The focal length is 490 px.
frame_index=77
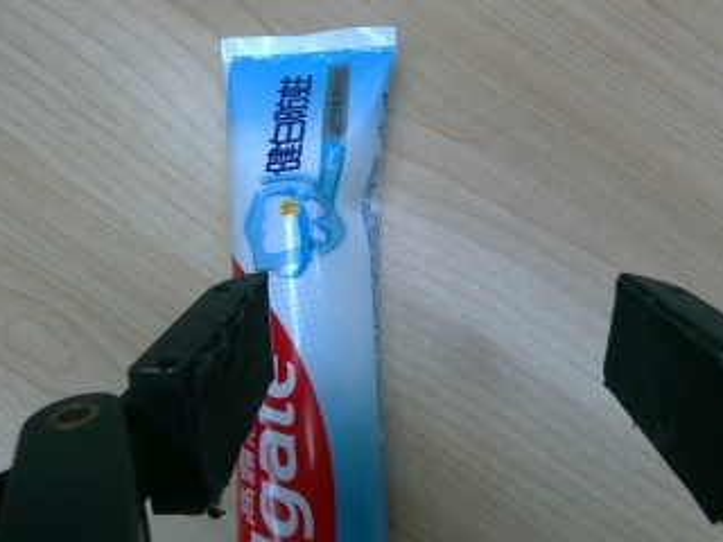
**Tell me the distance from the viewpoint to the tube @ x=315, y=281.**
5.2 inches

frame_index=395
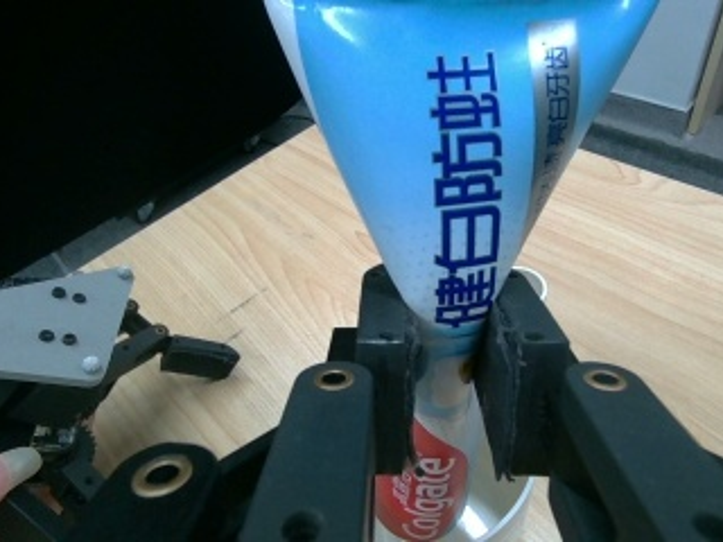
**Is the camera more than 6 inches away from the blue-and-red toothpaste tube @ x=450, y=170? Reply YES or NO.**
NO

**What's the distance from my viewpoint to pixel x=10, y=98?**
43.1 inches

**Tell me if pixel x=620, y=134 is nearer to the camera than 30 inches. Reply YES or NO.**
NO

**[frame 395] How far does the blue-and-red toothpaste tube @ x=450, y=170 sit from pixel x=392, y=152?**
0.3 inches

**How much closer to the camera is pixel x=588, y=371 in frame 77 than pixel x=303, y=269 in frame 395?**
8.2 inches

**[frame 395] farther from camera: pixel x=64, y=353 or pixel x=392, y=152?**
pixel x=64, y=353

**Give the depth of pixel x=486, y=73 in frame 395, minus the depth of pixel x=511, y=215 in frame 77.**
-4.1 inches

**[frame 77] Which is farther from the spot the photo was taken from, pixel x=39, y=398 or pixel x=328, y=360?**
pixel x=39, y=398

